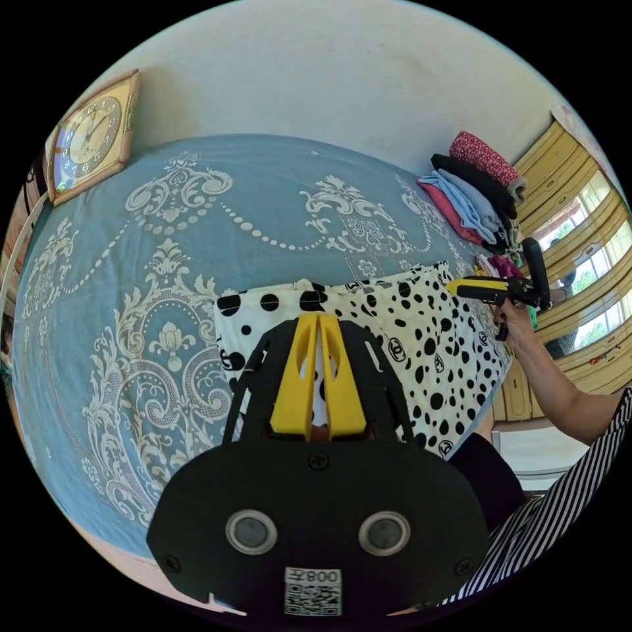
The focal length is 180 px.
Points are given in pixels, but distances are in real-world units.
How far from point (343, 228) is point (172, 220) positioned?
0.380 metres

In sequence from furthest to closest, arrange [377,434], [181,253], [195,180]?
[195,180] > [181,253] > [377,434]

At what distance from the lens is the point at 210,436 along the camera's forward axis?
7.46 inches

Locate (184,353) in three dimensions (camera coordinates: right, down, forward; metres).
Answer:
(-0.189, 0.046, 0.216)

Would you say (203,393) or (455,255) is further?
(455,255)

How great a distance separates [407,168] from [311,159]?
0.713 meters

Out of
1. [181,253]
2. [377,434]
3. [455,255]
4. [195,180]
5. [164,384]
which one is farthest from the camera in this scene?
[455,255]

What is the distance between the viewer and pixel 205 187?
317 mm

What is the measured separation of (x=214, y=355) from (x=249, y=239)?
215 millimetres

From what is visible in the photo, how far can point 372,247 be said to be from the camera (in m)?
0.414

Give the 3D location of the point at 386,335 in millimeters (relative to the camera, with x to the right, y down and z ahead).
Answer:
(120, 27, 312)

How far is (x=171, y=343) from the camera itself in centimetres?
21.2

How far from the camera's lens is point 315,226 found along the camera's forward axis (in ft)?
1.232

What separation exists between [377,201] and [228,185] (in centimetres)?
45.2

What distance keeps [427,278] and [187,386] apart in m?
0.528

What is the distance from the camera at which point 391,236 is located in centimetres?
46.7

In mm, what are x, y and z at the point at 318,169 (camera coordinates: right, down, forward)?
(-2, -478, 469)

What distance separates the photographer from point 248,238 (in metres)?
0.311

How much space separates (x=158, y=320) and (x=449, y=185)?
1176 mm

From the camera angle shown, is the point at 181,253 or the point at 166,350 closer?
the point at 166,350

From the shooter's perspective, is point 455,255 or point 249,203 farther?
point 455,255

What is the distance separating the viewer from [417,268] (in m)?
0.423

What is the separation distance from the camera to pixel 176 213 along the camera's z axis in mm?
274
